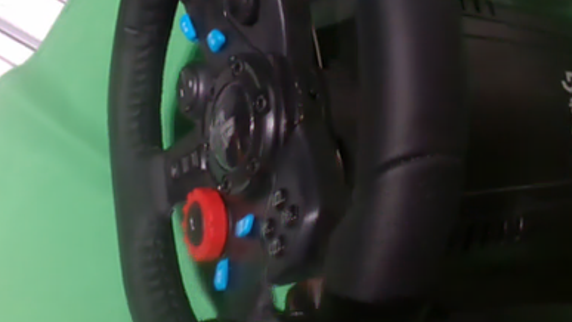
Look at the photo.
Question: Tell me the depth offset from point <278, 136> to point <129, 275>. Tell me briefly.
Answer: Estimated 9.9 cm.

Question: Tell me the depth offset from point <407, 52> to point <39, 43>. Tell me briefly.
Answer: Estimated 32.6 cm.

Question: Estimate depth: point <571, 263>. Answer in a sentence.
Answer: It's roughly 37.2 cm from the lens.

Question: How far away does point <121, 241> sit from the point where this was shot? Tell me briefly.
Answer: Depth: 39.2 cm.

Question: How far is point <181, 211> from where the picture was taken? Answer in a sentence.
Answer: It's roughly 37.5 cm from the lens.

Question: What distance is there between point <278, 136> and point <181, 211>? Tell me briefly.
Answer: Best guess: 11.5 cm.

